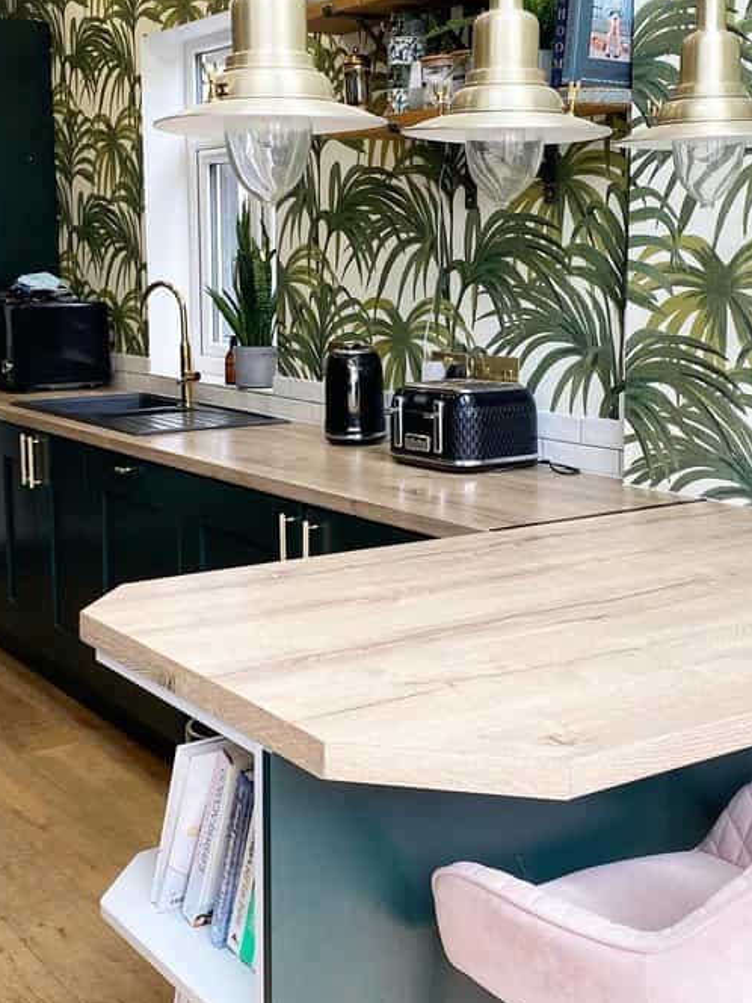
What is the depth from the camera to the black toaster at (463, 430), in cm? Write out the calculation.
Opposite edges: (389, 425), (537, 425)
Actual size across the line of sight ≈ 31.5 cm
Apparent size = 537 - 389 = 148 px
Focal length ≈ 1340 px
Depth = focal length * actual size / apparent size = 1340 * 31.5 / 148 = 285.2 cm
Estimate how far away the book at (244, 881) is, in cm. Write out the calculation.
Opposite edges: (248, 830), (245, 961)
Actual size across the line of sight ≈ 15.1 cm
Apparent size = sqrt((248 - 245)^2 + (961 - 830)^2) = 131 px
Depth = focal length * actual size / apparent size = 1340 * 15.1 / 131 = 154.5 cm
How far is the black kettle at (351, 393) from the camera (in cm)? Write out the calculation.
Opposite edges: (355, 341), (355, 446)
Actual size across the line of sight ≈ 25.4 cm
Apparent size = 446 - 341 = 105 px
Depth = focal length * actual size / apparent size = 1340 * 25.4 / 105 = 324.2 cm
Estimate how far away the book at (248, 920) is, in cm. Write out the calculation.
Opposite edges: (254, 883), (247, 966)
Actual size across the line of sight ≈ 9.4 cm
Apparent size = sqrt((254 - 247)^2 + (966 - 883)^2) = 83 px
Depth = focal length * actual size / apparent size = 1340 * 9.4 / 83 = 151.8 cm
